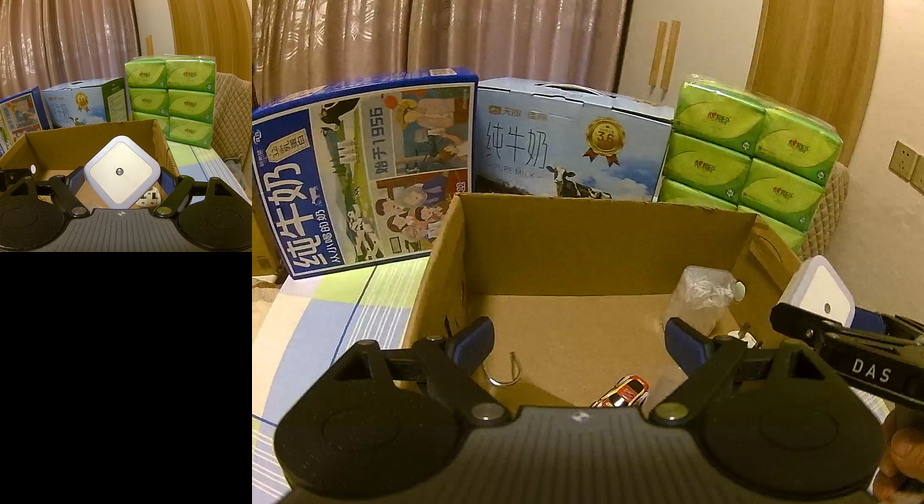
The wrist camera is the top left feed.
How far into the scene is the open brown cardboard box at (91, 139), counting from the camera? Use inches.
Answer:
12.4 in.
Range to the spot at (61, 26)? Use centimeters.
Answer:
101.1 cm.
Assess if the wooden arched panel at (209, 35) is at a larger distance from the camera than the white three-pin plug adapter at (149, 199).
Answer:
Yes.
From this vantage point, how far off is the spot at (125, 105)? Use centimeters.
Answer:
44.7 cm.
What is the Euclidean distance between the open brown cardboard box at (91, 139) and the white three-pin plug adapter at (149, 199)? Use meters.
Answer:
0.176 m.
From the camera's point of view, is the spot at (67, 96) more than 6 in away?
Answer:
Yes.
